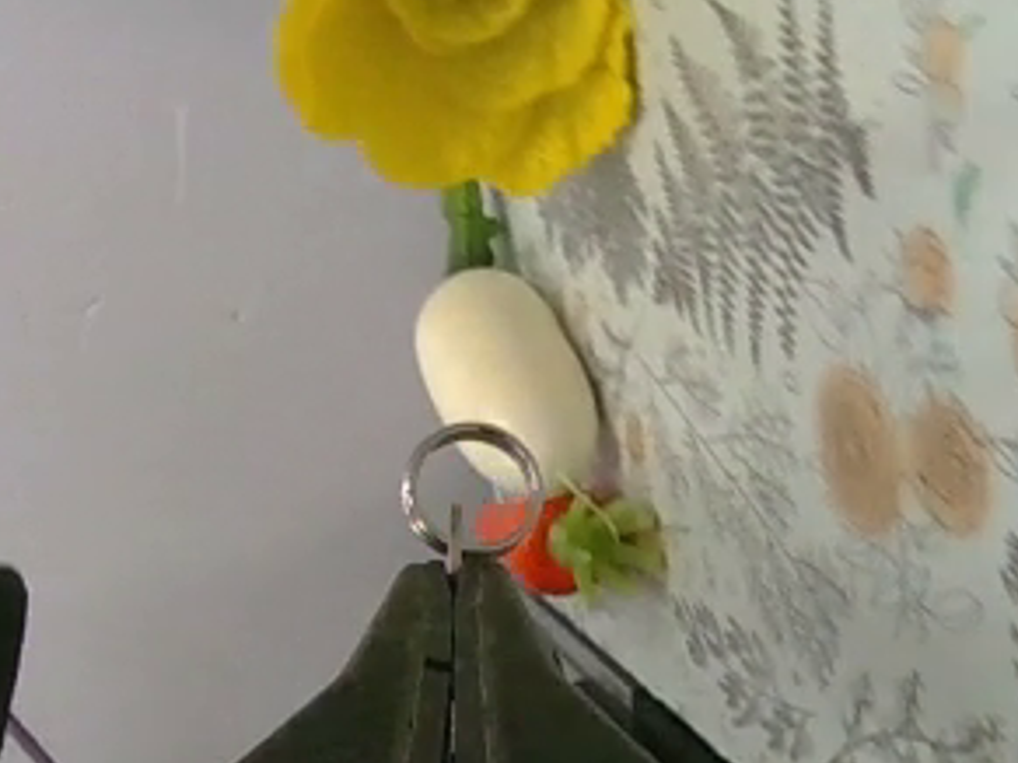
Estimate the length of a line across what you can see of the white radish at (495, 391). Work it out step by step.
True size ≈ 5.5 cm
Edge pixels: (443, 418), (571, 354)
Apparent size = √((571 - 443)² + (418 - 354)²) = 143 px
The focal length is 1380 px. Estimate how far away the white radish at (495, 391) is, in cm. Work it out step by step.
Depth = focal length × true size / apparent size = 1380 × 5.5 / 143 = 53.1 cm
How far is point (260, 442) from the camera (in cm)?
80.6
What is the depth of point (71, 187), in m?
0.77
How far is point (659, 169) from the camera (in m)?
0.42
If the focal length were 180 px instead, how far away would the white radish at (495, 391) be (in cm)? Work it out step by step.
Depth = focal length × true size / apparent size = 180 × 5.5 / 143 = 6.9 cm
